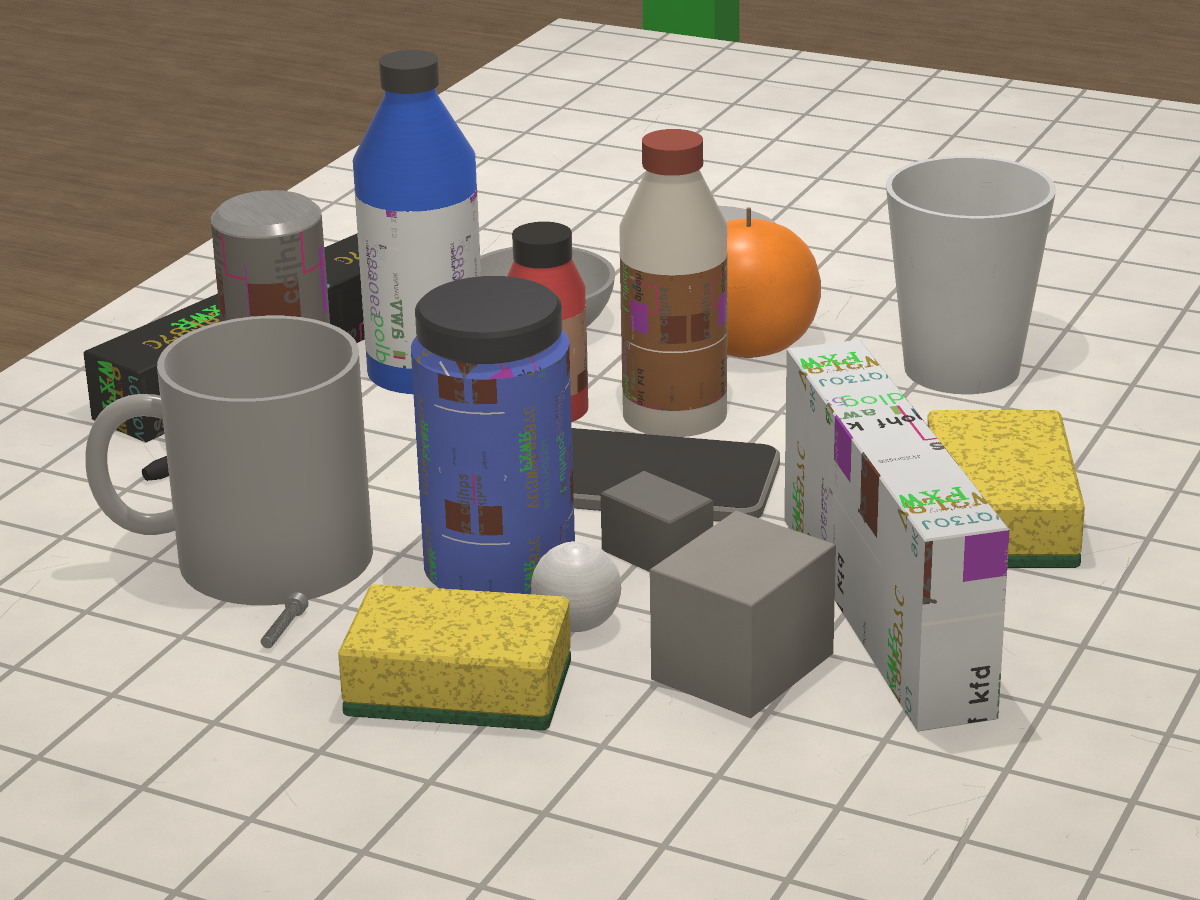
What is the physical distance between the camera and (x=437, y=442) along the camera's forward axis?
113.1 cm

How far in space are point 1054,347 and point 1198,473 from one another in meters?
0.15

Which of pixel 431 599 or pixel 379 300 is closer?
pixel 431 599

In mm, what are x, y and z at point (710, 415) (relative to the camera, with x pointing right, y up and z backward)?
(56, 18, -1312)

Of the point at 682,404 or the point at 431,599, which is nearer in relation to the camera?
the point at 431,599

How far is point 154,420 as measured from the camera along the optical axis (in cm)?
131.6

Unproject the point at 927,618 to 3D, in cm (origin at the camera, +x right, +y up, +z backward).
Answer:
(13.2, -6.8, -104.3)

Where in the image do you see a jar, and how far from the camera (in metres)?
(492,431), 1.119 metres

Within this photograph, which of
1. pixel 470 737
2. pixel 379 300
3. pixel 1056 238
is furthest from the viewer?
pixel 1056 238

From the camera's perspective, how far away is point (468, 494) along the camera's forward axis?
1.14 meters

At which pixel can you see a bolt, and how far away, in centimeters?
(285, 618), 114.7 centimeters

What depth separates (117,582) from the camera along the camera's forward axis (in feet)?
3.91

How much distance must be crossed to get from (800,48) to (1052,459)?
3.25m

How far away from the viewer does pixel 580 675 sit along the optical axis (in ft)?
3.65

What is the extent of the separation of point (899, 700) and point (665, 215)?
0.973 ft

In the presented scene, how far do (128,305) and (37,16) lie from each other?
331.9 cm

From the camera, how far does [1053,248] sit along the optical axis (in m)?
1.51

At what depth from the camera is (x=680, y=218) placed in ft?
4.14

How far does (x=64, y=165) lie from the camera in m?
3.97
